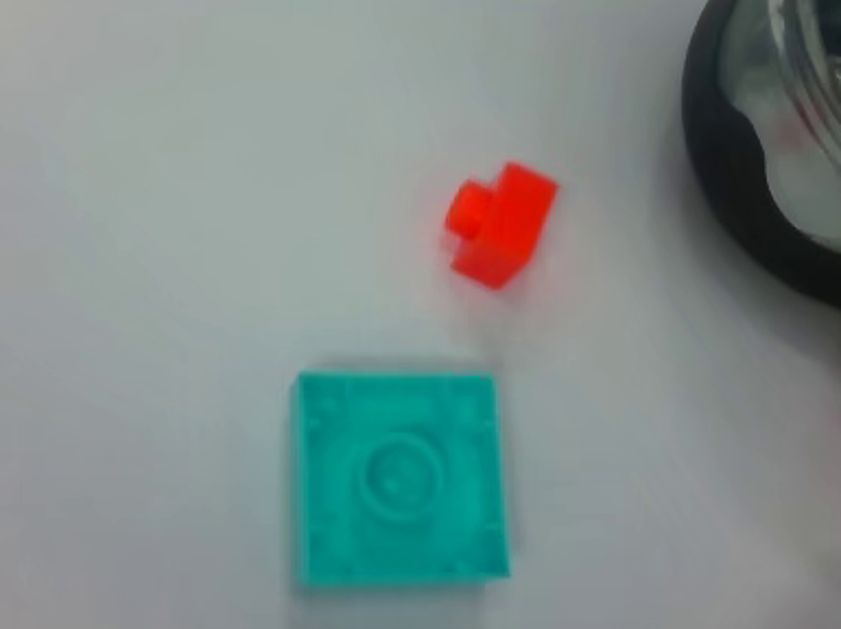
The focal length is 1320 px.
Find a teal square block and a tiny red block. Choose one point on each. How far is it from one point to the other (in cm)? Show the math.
Teal square block: at (398, 477), depth ≈ 20.6 cm
Tiny red block: at (503, 221), depth ≈ 21.6 cm
Difference across the image ≈ 4.4 cm
Depth difference = 21.6 − 20.6 = 1.0 cm
Total distance = √(difference across the image² + depth difference²) = √(4.4² + 1.0²) = 4.5 cm
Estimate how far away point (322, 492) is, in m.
0.203
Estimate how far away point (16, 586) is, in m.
0.195
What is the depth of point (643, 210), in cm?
23.7
